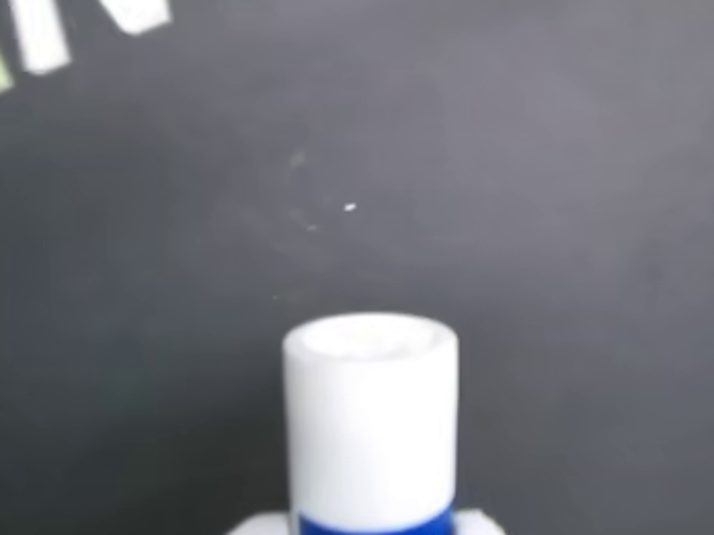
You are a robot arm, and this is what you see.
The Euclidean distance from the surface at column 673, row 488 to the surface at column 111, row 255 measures 128 millimetres.
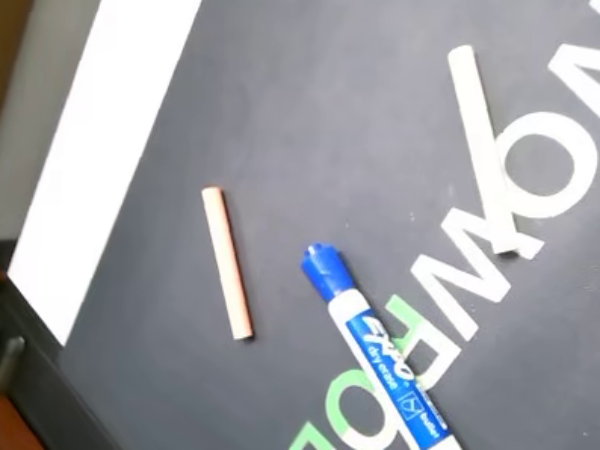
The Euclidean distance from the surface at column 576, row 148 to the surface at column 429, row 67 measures 70 millimetres.
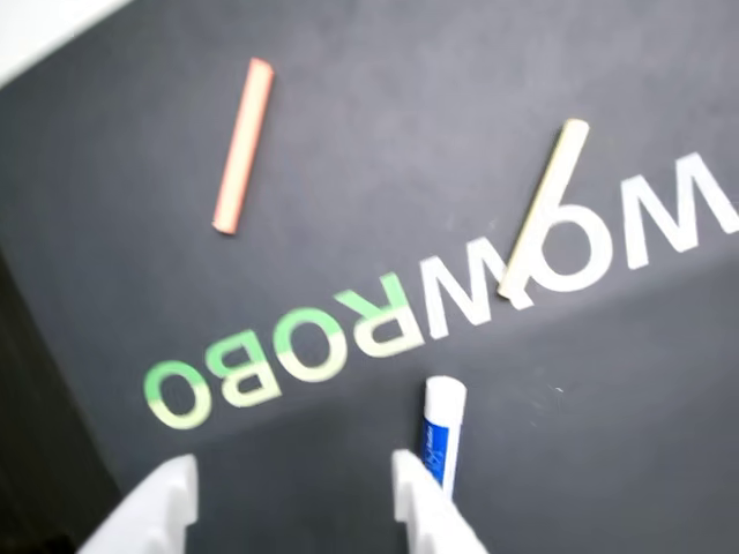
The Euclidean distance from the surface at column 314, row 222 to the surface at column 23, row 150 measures 164 millimetres.
